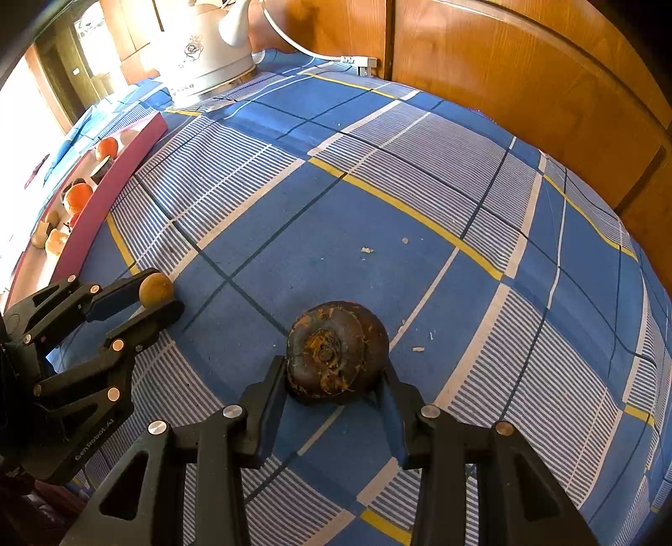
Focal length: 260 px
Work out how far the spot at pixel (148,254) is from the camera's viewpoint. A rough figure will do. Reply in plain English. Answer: Seen from the camera, the spot at pixel (148,254) lies at a depth of 15 centimetres.
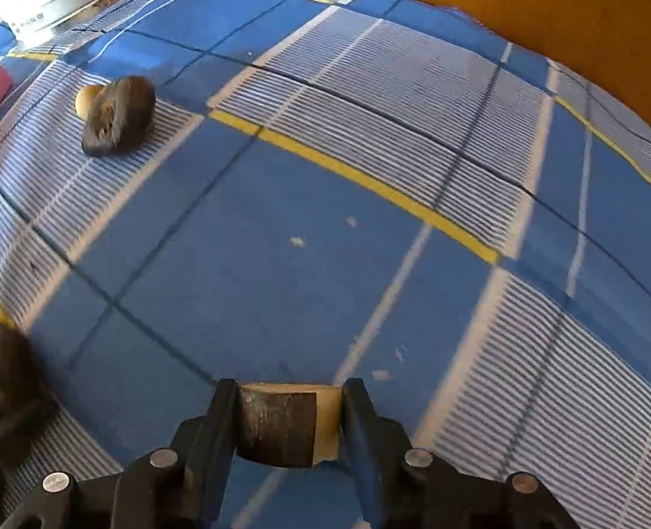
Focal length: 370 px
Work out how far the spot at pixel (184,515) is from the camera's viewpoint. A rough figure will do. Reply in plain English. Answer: Seen from the camera, the spot at pixel (184,515) lies at a depth of 6 centimetres.
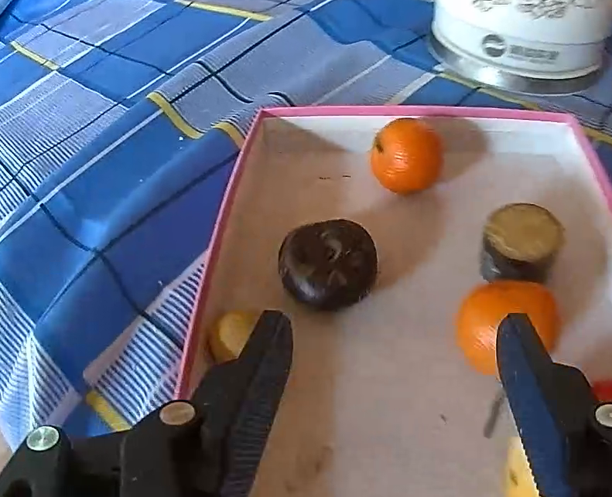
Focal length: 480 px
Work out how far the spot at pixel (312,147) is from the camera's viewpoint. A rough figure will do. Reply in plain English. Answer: Seen from the camera, the spot at pixel (312,147) lies at a depth of 27 centimetres.
